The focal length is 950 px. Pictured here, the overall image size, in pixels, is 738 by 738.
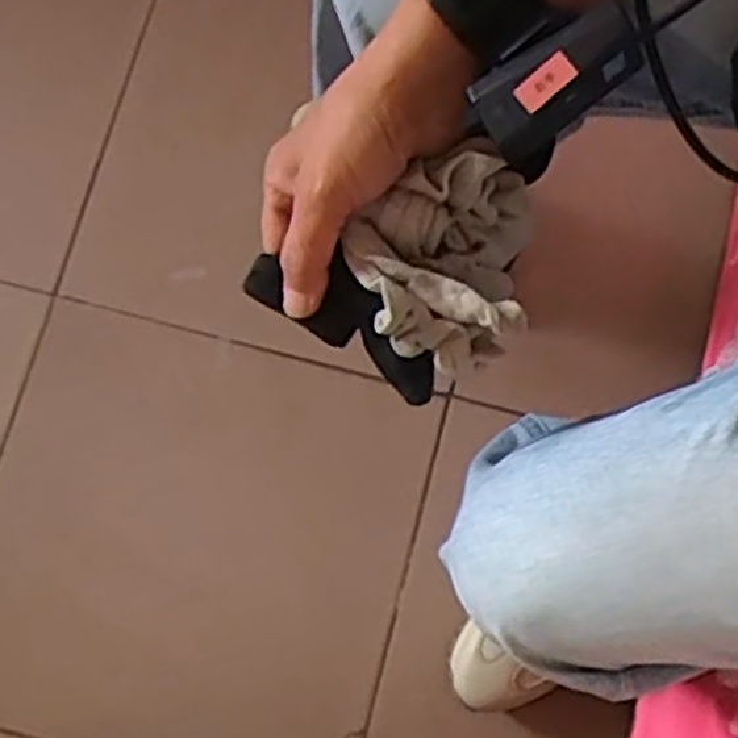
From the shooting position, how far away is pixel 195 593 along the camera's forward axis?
90.5 cm

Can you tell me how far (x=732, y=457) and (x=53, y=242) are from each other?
3.552 ft

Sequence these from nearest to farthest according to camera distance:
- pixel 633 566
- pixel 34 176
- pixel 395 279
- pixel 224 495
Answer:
pixel 633 566, pixel 395 279, pixel 224 495, pixel 34 176

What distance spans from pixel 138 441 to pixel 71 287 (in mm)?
161

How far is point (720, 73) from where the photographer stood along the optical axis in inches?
17.09

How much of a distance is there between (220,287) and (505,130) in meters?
0.590

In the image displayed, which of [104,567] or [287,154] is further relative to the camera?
[104,567]

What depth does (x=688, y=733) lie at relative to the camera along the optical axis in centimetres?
58.0

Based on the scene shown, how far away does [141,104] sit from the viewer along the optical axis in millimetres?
951

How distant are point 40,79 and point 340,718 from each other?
30.88 inches

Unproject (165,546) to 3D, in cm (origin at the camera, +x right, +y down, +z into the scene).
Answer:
(-19.7, 17.2, 91.1)

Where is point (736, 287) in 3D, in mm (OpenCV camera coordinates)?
(294, -65, 759)

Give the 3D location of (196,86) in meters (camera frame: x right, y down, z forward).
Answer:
(-0.176, -0.288, 0.969)

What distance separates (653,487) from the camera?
1.243 ft

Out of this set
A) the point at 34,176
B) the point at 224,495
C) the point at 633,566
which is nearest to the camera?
the point at 633,566

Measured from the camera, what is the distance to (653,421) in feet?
1.323

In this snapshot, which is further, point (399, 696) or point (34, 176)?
point (34, 176)

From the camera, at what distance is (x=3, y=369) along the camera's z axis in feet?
2.944

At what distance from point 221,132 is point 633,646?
74.6 cm

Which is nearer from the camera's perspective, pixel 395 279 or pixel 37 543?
pixel 395 279

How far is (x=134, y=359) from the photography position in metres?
0.902

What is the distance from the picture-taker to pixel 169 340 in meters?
0.905

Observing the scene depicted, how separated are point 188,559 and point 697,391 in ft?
2.019
